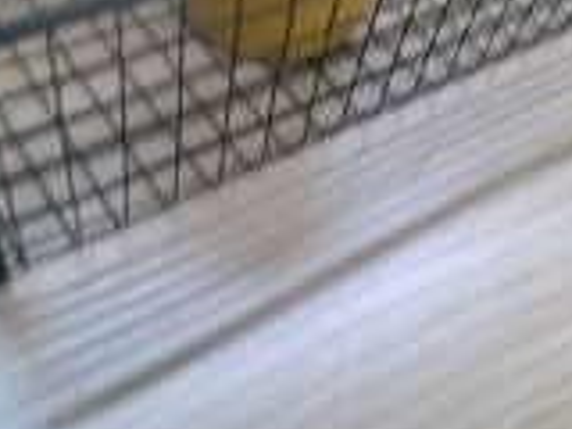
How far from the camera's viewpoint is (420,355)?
190mm

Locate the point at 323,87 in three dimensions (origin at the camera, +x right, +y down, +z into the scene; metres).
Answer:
(0.011, -0.038, 0.232)

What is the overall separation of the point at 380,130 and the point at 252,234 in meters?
0.053

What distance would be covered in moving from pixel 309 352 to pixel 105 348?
48 mm

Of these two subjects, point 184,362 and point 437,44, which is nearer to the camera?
point 184,362

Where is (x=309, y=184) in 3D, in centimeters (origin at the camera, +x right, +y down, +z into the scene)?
(0.6, -0.8, 21.2)

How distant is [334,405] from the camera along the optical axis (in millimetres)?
181

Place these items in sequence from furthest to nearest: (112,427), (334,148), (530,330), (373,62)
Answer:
(373,62) → (334,148) → (530,330) → (112,427)

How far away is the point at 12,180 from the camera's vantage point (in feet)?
0.652

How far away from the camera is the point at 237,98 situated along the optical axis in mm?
225

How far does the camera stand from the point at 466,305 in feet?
0.655

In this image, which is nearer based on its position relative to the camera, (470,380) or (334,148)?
(470,380)

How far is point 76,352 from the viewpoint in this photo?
0.178 m

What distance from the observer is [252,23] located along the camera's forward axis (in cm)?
21.7

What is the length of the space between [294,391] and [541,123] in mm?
117

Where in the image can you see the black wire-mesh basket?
[41,126]

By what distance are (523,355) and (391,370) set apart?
0.034 metres

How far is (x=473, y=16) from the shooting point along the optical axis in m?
0.254
